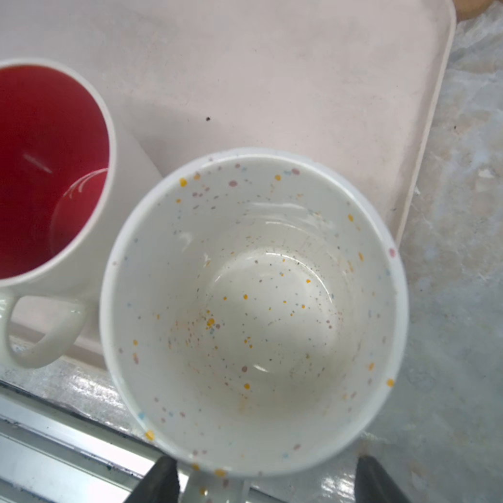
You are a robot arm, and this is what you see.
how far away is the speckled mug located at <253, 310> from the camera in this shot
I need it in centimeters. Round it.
18 centimeters.
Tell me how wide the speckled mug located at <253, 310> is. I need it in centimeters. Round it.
8 centimeters.
